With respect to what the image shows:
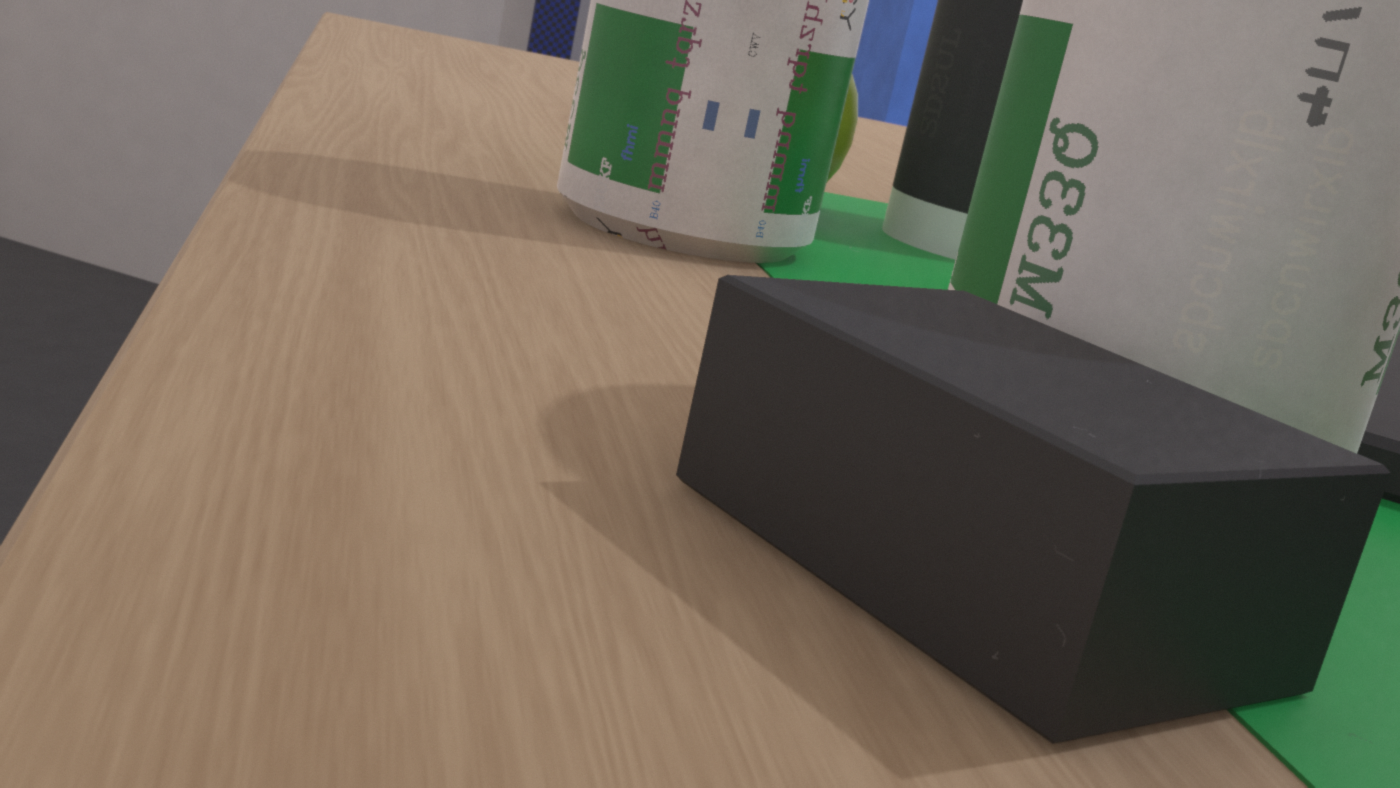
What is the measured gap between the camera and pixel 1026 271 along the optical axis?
237 millimetres

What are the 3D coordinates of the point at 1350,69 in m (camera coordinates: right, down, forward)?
(0.093, -0.046, 0.212)

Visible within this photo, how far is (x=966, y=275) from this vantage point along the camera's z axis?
25.2 cm

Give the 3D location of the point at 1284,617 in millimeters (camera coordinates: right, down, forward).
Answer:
(70, 27, 176)

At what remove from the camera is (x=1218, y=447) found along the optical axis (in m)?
0.169

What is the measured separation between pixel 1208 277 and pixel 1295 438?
1.78 inches

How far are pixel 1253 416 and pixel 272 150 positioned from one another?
29.9 centimetres

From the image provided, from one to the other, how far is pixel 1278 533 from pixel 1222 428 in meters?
0.016

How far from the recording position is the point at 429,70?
701 millimetres

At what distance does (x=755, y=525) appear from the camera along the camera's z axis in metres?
0.200

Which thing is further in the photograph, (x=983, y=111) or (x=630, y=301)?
(x=983, y=111)

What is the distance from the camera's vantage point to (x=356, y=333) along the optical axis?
0.256 meters

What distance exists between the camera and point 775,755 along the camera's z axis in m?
0.146

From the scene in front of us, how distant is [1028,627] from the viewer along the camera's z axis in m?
0.161

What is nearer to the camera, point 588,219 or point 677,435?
point 677,435

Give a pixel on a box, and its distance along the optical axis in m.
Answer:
(1028, 500), 0.161 m

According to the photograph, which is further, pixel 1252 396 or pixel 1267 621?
pixel 1252 396

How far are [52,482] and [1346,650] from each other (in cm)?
17.0
